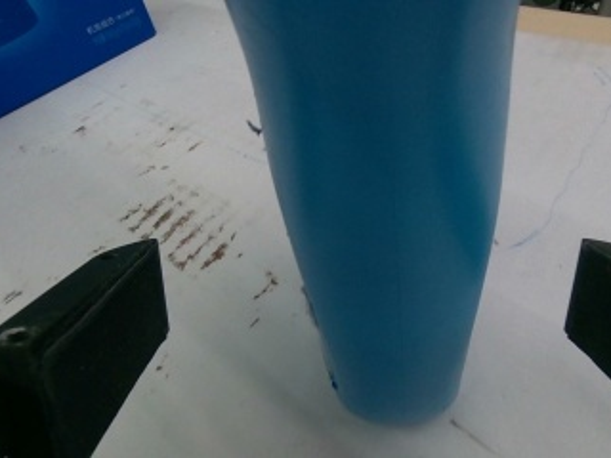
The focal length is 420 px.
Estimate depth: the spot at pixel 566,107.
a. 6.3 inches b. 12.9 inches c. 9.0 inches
c
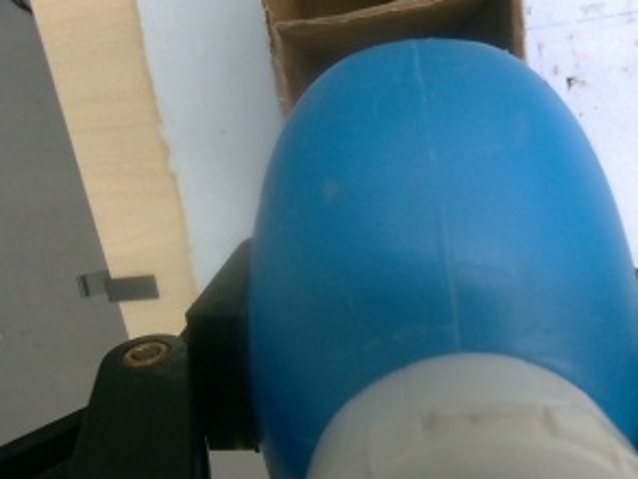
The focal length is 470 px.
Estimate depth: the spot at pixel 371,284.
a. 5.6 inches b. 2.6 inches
b
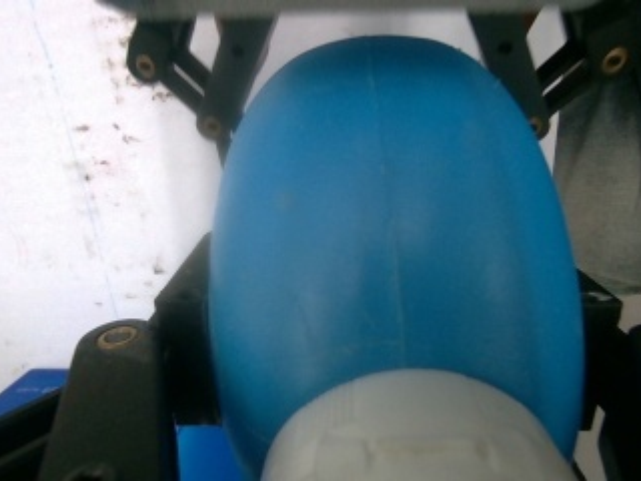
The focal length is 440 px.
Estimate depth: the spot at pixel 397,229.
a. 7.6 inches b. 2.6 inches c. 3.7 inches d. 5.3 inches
b
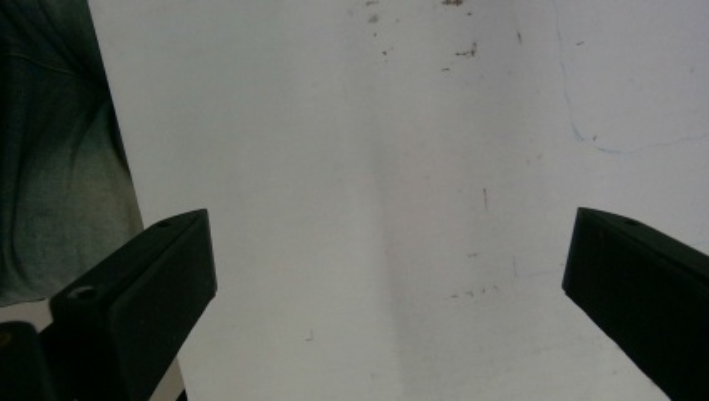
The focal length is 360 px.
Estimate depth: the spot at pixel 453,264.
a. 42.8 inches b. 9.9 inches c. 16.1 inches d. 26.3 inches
b
